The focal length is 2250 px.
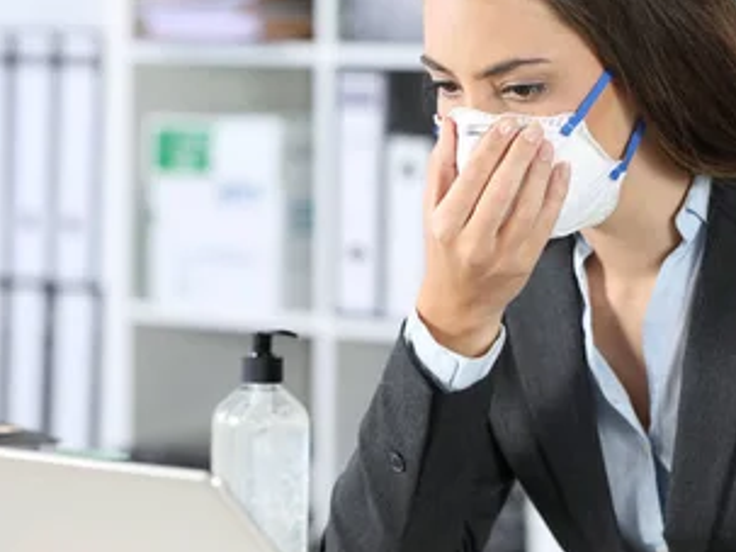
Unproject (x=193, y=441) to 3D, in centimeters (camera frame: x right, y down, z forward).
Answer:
(-28, 27, 366)

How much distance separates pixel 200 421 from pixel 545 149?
207 centimetres

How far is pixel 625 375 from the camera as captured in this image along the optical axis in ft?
5.92

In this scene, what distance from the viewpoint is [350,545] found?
171cm

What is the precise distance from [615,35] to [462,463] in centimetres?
34

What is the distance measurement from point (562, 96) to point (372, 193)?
68.0 inches

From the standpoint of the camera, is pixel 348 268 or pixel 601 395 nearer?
pixel 601 395

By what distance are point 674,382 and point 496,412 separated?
0.14 m

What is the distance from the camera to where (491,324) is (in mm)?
1663

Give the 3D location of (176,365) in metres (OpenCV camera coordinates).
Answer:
(-0.31, 0.15, 3.65)

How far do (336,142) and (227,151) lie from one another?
0.18m

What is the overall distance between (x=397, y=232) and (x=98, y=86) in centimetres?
76

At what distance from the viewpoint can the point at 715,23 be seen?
5.70 ft

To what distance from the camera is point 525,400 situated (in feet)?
5.86

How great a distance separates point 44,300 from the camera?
13.0ft

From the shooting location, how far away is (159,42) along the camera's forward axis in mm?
3584

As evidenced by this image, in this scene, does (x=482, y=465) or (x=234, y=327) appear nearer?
(x=482, y=465)

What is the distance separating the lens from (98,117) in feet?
12.9

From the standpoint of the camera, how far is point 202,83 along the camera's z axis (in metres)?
3.63

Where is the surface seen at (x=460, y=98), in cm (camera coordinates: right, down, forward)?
(7, -13, 170)

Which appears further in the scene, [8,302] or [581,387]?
[8,302]
